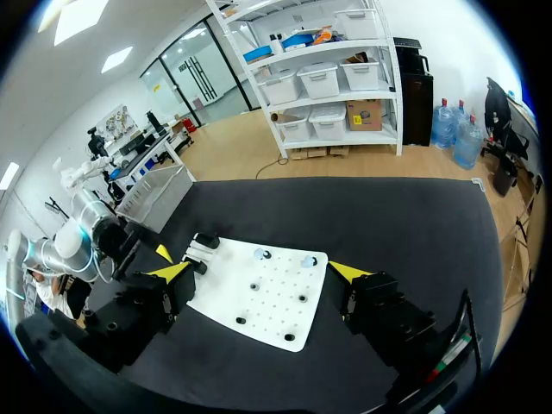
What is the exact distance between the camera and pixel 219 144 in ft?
9.03

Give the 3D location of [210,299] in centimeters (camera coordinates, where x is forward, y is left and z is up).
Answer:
(27.9, 9.6, -17.4)

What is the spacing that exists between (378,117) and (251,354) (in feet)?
5.52

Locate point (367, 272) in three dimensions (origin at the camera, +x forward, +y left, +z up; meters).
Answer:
(0.217, -0.147, -0.102)

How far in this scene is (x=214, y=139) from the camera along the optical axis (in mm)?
3020

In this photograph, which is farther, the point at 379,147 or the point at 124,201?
the point at 379,147

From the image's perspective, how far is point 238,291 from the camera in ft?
0.89

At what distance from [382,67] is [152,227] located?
1.96 metres

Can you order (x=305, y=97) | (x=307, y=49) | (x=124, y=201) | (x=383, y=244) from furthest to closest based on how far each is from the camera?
(x=305, y=97) > (x=307, y=49) > (x=124, y=201) > (x=383, y=244)

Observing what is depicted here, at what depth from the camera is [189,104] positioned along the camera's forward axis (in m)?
3.63

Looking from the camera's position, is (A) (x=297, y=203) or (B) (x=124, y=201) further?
(B) (x=124, y=201)

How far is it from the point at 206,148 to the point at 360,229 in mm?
2968

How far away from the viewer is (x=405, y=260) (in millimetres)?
198

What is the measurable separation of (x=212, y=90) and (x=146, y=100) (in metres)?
2.05

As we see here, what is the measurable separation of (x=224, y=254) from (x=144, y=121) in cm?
494.1

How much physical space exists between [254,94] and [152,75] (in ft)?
9.18

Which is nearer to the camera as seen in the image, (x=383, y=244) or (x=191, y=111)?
(x=383, y=244)

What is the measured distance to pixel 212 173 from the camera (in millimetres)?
2190

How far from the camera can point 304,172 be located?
5.146 feet

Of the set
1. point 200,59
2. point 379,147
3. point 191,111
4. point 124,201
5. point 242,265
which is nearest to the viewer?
point 242,265

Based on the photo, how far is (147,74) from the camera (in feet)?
10.00

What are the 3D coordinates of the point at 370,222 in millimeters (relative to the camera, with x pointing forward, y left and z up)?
(268, -176, -35)

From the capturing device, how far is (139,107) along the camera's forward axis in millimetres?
3375
